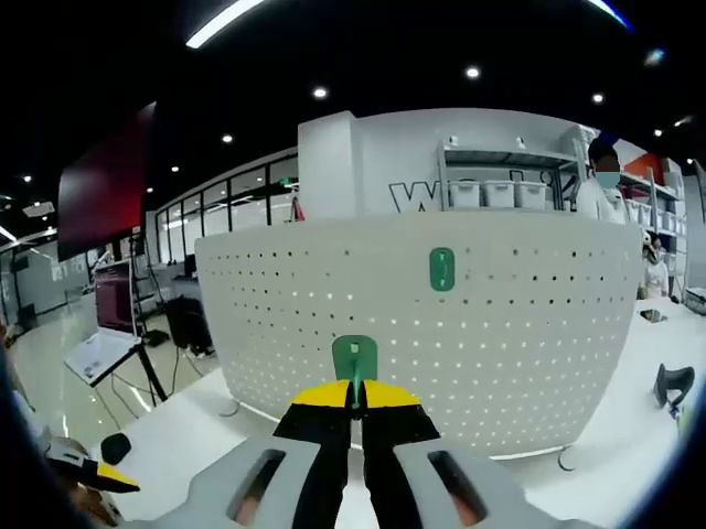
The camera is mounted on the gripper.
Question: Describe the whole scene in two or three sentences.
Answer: A pale board full of small holes stands on a white table, with two green pieces on or in front of it and yellow-tipped gripper fingers in the foreground. Behind it is a room with a dark ceiling, shelves holding white bins, and a person wearing a face mask. On the left there is a large screen and a laptop on a stand.

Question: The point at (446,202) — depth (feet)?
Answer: 5.9

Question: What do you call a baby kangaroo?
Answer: A joey

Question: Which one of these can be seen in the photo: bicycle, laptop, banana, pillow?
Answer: Laptop

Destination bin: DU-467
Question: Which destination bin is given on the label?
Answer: The destination bin is DU-467.

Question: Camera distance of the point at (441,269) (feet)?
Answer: 0.7

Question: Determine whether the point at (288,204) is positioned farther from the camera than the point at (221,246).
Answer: yes

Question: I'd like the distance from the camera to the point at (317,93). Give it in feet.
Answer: 6.1

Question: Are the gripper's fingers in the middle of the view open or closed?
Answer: Closed, or nearly closed

